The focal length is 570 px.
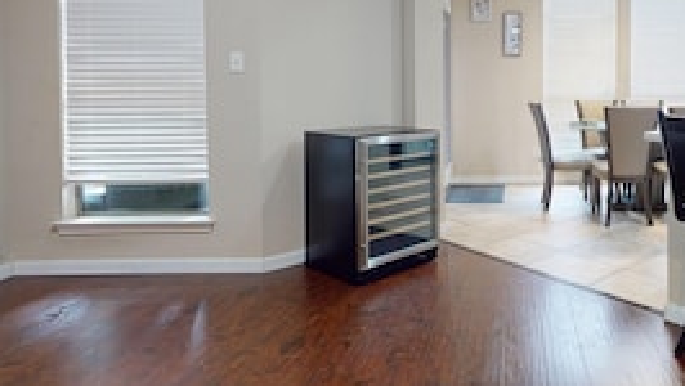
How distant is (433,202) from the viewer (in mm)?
3817

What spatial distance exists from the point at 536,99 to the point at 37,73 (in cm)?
424

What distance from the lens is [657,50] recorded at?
5489 mm

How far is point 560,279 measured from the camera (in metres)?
3.21

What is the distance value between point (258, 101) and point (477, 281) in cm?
169

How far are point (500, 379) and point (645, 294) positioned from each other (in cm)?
111

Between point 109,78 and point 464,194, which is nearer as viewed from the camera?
point 109,78

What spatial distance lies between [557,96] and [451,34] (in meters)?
1.37

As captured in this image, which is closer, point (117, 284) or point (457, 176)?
point (117, 284)

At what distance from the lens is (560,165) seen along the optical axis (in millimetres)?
4738

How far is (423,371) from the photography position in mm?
2424

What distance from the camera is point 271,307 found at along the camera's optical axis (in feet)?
10.9

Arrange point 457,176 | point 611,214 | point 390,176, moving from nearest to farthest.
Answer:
point 390,176
point 611,214
point 457,176

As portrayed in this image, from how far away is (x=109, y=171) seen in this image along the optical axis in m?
4.05

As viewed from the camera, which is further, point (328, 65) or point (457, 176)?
point (457, 176)

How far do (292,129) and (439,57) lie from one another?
3.75 ft

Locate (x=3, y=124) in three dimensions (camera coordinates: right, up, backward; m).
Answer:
(-1.79, 0.46, -4.06)

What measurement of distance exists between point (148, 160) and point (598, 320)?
279cm

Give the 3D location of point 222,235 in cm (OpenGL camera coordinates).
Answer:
(-61, -21, -391)

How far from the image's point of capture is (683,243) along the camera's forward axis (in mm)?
2376

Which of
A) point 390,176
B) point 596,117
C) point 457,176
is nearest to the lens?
point 390,176

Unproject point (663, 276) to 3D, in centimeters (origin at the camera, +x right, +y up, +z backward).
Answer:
(185, -52, -301)

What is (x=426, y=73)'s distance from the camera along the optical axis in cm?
402
